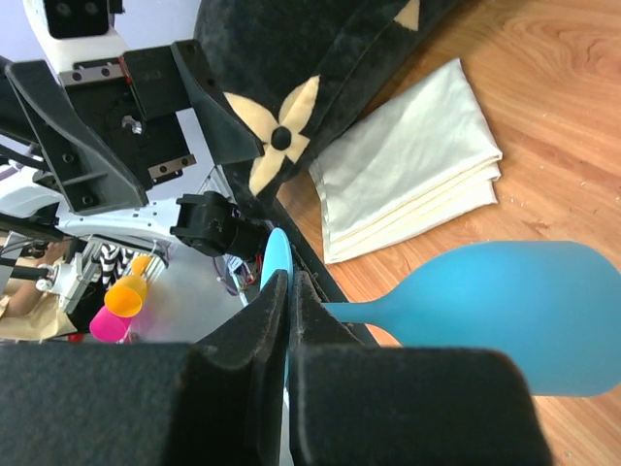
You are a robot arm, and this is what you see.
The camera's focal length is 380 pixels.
[request] Which of these is closer to the viewer: the surface at [176, 194] or the blue spatula at [524, 311]?
[reply] blue spatula at [524, 311]
[request] What's the z-distance of the surface at [396, 253] from the camera (cm)? A rough figure will do.
[reply] 45
[request] Which sits further from the lens, the surface at [175, 143] or the surface at [412, 77]?
[reply] surface at [412, 77]
